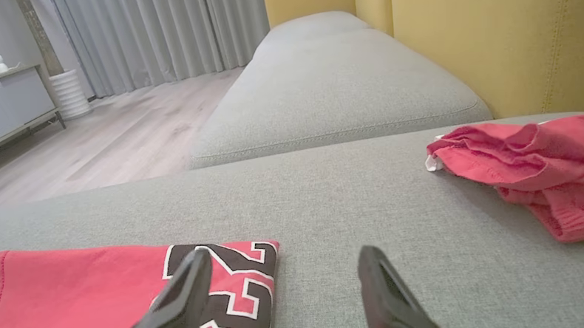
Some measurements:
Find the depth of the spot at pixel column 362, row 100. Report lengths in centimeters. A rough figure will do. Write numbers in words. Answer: sixty-seven centimetres
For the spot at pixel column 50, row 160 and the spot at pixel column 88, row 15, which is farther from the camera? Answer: the spot at pixel column 88, row 15
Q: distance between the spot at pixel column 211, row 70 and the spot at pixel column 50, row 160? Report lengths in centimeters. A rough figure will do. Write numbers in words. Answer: two hundred two centimetres
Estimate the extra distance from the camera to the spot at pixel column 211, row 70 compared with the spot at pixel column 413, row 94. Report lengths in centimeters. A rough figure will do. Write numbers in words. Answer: three hundred eighteen centimetres
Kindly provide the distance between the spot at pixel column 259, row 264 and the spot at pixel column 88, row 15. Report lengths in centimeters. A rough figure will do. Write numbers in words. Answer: four hundred twenty-one centimetres
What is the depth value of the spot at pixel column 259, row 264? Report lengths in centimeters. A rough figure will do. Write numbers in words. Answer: twenty-three centimetres
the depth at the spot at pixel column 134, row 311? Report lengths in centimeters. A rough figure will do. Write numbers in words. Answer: twenty centimetres
